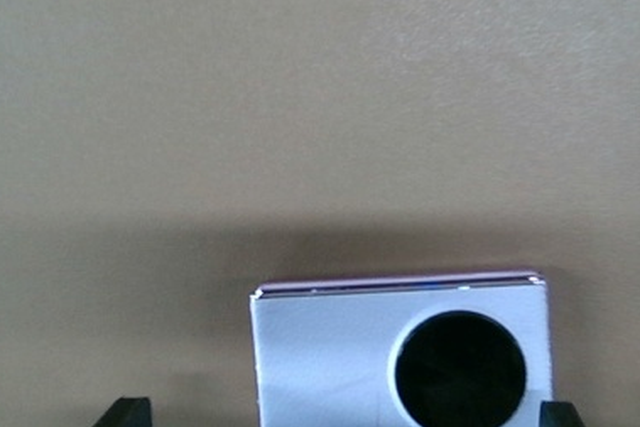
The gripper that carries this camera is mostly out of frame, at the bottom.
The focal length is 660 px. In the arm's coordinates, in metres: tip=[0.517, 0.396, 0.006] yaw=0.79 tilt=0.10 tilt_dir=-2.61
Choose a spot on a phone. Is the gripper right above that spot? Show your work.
Phone: at (331, 412)
Spot straight below the gripper: (347, 415)
Gap right in the picture ≈ -0.004 m
Gap up in the picture ≈ 0.002 m
Picture right, in the arm's axes = (cos(yaw), sin(yaw)) = (cos(0.79), sin(0.79)) = (0.704, 0.710)
Picture up, in the arm's axes = (-sin(yaw), cos(yaw)) = (-0.710, 0.704)
Move = gap right × picture right + gap up × picture up = -0.004 × (0.704, 0.710) + 0.002 × (-0.710, 0.704) = (-0.004, -0.001) m
New position = tip + move = (0.517, 0.396) + (-0.004, -0.001) = (0.513, 0.395) m
Distance to move = √((-0.004)² + (-0.001)²) = 0.004 m
Lined up (within 0.02 m)? 0.004 < 0.02, so yes
